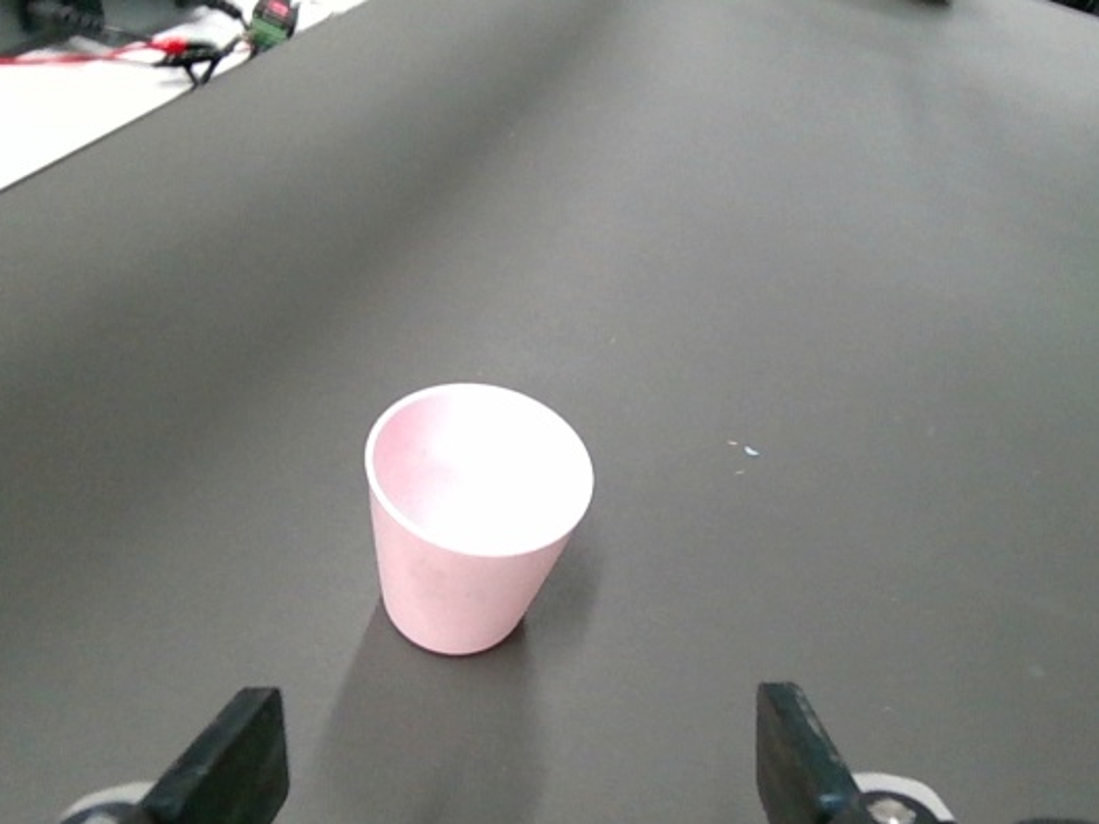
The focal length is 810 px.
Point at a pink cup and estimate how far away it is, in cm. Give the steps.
Location: (478, 476)
Opposite edges: (468, 384), (499, 641)
Span in the image = sqrt((499 - 468)^2 + (641 - 384)^2) = 259 px
Physical span: about 9.6 cm
Depth = focal length * physical span / span in the image = 810 * 9.6 / 259 = 30.0 cm
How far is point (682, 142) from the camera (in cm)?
69.0
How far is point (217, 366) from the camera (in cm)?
38.9
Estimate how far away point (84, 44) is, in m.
0.584
